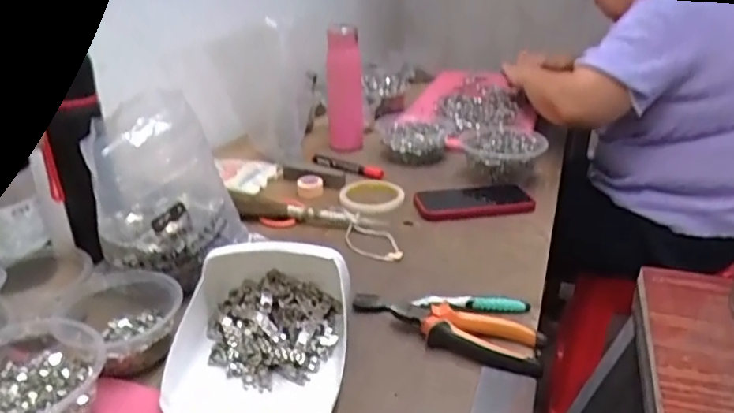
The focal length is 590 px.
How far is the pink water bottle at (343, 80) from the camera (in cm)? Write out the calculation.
Opposite edges: (343, 24), (347, 152)
Physical span parallel to the image plane ≈ 23.5 cm
Apparent span = √((347 − 343)² + (152 − 24)²) = 128 px
Depth = focal length × physical span / apparent span = 590 × 23.5 / 128 = 108.3 cm
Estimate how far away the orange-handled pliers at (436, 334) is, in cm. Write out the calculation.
Opposite edges: (353, 307), (537, 356)
Physical span parallel to the image plane ≈ 19.2 cm
Apparent span = √((537 − 353)² + (356 − 307)²) = 190 px
Depth = focal length × physical span / apparent span = 590 × 19.2 / 190 = 59.6 cm
